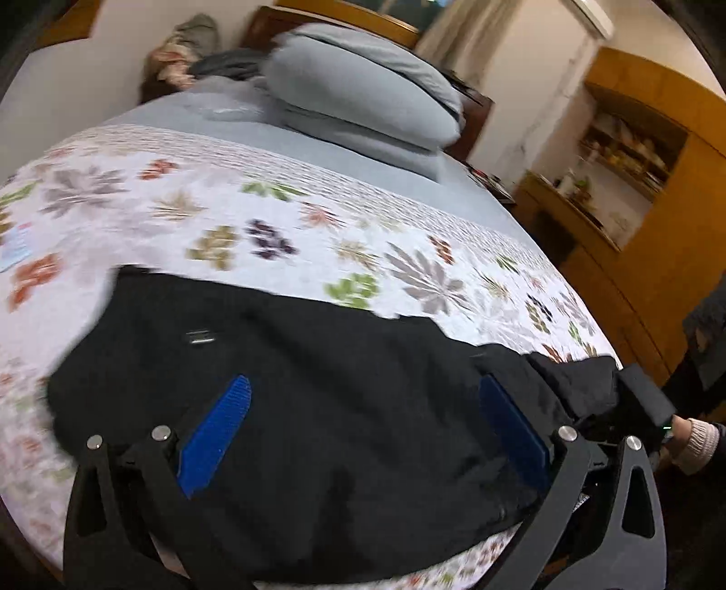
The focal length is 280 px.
Estimate how far from the lens the point at [167, 288] is. Give it in inches. The distance from the camera to the point at [167, 288] is 6.9 inches.
Estimate how far from the lens the quilt at pixel [281, 213] is. Give it in inches. The distance from the camera to the quilt at pixel [281, 213] is 15.5 inches.
Estimate how far from the lens the point at [244, 229] is. Give it in inches. The distance from the camera to the point at [244, 229] is 12.8 inches.
Estimate how far from the lens the point at [247, 258] is. Give it in inches. The distance from the camera to the point at [247, 258] is 11.5 inches.
